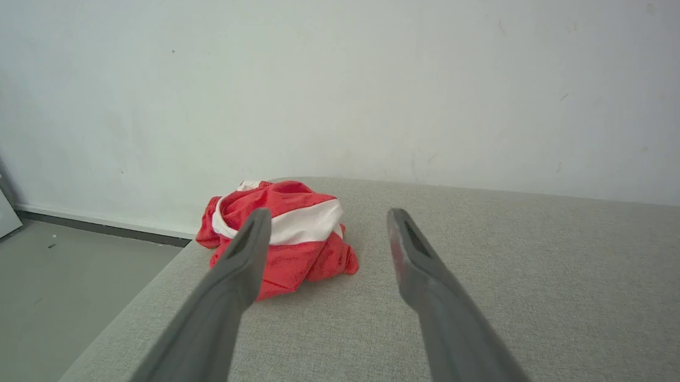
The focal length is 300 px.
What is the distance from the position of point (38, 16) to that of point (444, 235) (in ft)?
3.22

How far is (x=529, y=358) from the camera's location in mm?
232

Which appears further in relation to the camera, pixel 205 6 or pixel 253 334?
pixel 205 6

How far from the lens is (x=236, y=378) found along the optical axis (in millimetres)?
255

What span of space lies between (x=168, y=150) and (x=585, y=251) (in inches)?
32.93

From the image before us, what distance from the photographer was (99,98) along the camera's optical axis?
706 millimetres

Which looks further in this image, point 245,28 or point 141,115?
point 141,115

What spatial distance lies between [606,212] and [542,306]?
0.669ft

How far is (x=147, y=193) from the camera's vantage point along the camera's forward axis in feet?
2.82

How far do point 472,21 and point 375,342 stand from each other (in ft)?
1.53

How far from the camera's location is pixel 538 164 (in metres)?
0.55

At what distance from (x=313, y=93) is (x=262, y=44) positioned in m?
0.13

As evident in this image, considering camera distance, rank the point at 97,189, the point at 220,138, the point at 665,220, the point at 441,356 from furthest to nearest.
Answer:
the point at 97,189 > the point at 220,138 > the point at 665,220 > the point at 441,356

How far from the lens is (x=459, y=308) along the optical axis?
2.68 inches

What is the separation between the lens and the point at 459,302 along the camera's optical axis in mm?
69

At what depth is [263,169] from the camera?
71.9 centimetres

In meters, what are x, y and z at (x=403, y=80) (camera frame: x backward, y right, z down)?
(-0.520, 0.113, -0.197)

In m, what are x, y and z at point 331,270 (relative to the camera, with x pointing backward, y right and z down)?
(-0.295, -0.008, 0.077)

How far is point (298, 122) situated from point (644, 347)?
0.58 m

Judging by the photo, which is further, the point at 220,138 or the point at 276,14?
the point at 220,138

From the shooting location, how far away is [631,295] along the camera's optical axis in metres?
0.26

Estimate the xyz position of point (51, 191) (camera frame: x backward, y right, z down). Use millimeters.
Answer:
(-997, -1003, 4)

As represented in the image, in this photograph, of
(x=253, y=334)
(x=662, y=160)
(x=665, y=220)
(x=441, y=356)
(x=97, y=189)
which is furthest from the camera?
(x=97, y=189)
